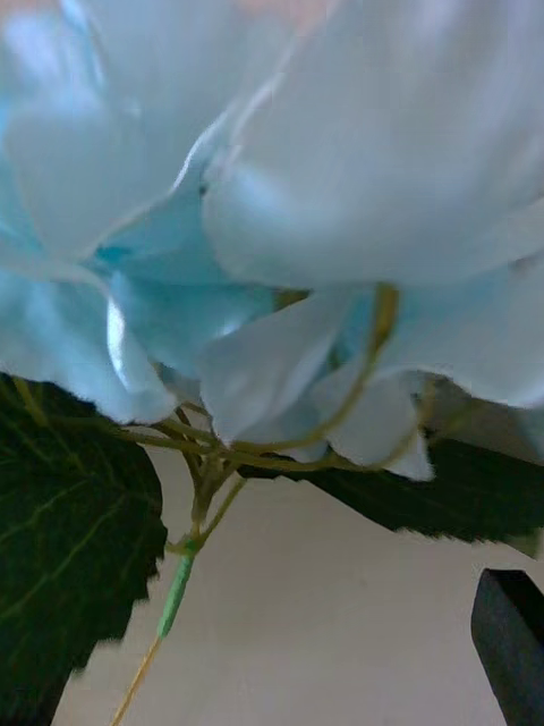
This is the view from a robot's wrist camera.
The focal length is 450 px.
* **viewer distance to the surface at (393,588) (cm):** 14.1
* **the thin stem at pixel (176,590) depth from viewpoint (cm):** 14.6
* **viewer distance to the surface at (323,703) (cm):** 14.5
